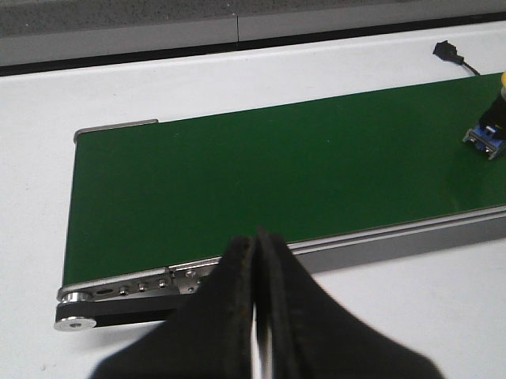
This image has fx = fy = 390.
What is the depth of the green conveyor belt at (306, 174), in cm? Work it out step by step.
True size ≈ 35.6 cm
Endpoints: (70, 209), (477, 150)
Apparent size = √((477 - 70)² + (209 - 150)²) = 411 px
Distance = focal length × true size / apparent size = 390 × 35.6 / 411 = 33.8 cm
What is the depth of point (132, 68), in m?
0.526
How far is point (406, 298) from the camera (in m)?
0.345
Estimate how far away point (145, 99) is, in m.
0.491
